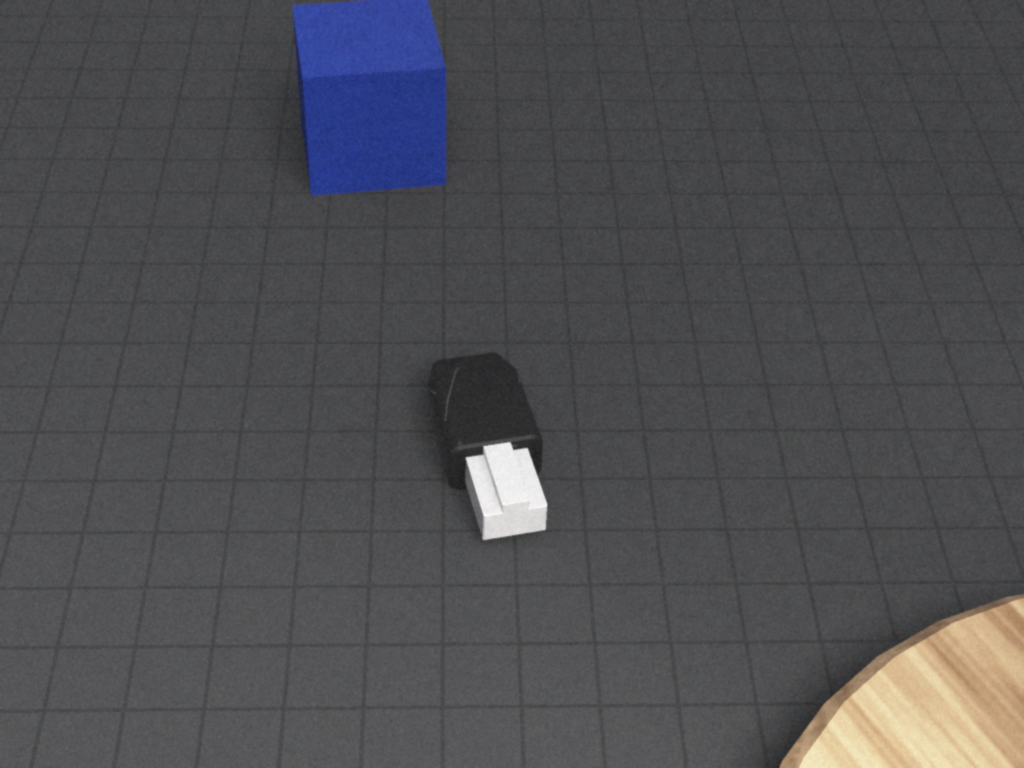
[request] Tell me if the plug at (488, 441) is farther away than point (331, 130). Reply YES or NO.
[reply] NO
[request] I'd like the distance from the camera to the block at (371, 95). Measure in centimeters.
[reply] 35.6 cm
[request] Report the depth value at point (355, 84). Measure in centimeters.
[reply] 35.3 cm
